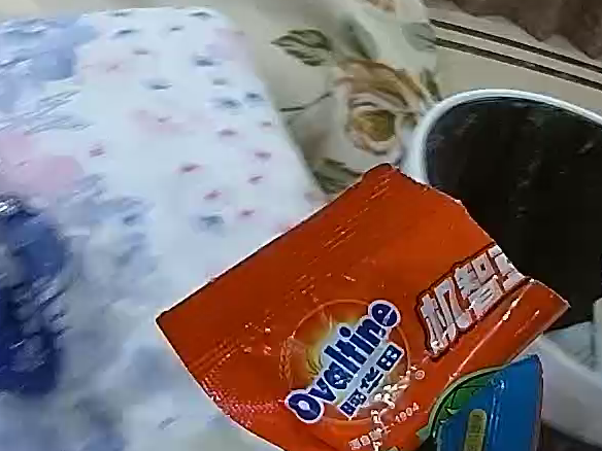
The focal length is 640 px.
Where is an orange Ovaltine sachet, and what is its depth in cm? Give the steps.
Location: (362, 324)
Opposite edges: (239, 425), (472, 220)
Size in pixels = sqrt((472 - 239)^2 + (425 - 220)^2) = 310 px
Actual size ≈ 5.5 cm
Distance from the camera = focal length * actual size / size in pixels = 640 * 5.5 / 310 = 11.4 cm
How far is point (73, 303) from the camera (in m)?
0.211
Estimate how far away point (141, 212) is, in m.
0.249
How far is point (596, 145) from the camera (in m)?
0.342
